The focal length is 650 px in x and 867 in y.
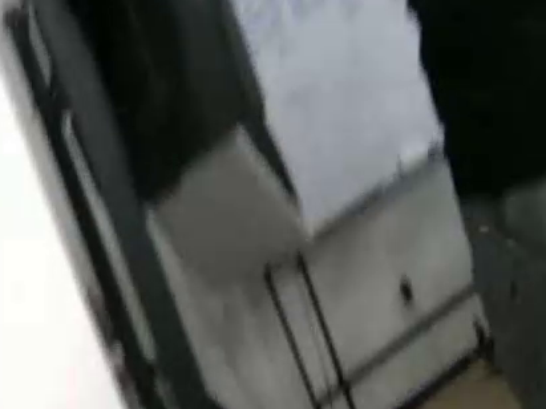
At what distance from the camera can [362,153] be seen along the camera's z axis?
301.2 cm

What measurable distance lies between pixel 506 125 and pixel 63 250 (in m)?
0.82

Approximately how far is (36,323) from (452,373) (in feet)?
8.87

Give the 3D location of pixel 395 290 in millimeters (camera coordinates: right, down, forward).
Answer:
(550, 302, 3098)

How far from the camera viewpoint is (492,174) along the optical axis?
1.24 meters

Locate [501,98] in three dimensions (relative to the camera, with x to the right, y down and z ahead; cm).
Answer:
(38.1, -13.2, 118.0)

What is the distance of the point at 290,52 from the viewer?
2.93 meters

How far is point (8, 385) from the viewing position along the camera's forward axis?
2.051 feet

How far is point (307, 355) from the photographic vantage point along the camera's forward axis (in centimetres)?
293.4

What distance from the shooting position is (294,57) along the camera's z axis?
2.94m

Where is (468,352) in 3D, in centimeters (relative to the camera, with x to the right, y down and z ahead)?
(89.3, 52.4, 315.5)

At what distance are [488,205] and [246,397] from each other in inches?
69.87

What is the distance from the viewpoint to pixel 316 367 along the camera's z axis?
294.2 cm

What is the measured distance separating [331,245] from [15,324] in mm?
2448

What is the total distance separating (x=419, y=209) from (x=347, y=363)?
0.64 metres

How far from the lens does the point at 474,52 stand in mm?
1192

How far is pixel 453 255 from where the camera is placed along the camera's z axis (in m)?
3.18
